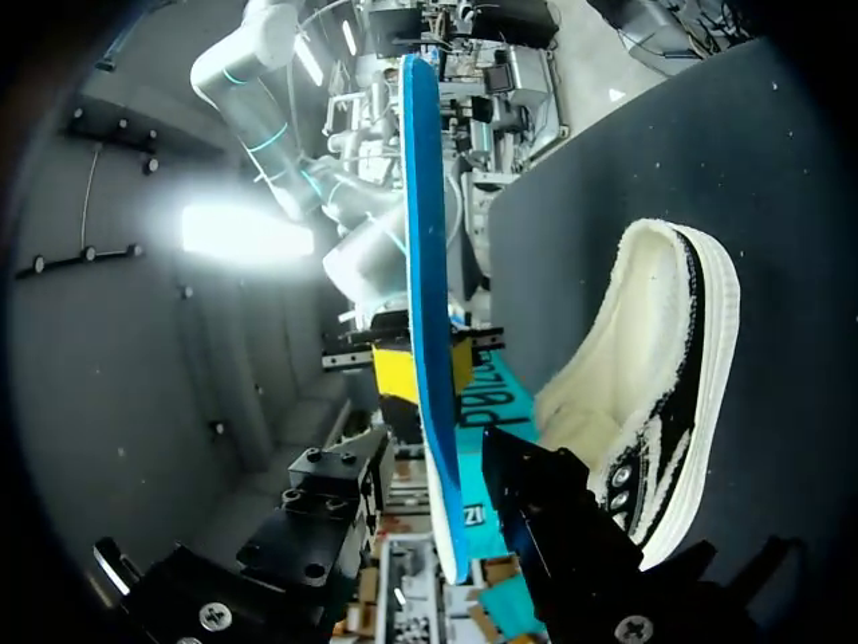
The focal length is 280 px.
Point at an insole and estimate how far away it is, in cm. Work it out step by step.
Pixel: (425, 336)
Opposite edges: (408, 320), (450, 318)
Span in the image = sqrt((450 - 408)^2 + (320 - 318)^2) = 42 px
Real span: about 1.1 cm
Distance from the camera = focal length * real span / span in the image = 280 * 1.1 / 42 = 7.3 cm
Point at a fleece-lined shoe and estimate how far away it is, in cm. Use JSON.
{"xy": [656, 389], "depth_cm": 9.1}
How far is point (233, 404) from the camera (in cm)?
254.5
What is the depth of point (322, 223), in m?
4.49
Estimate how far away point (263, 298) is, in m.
3.22
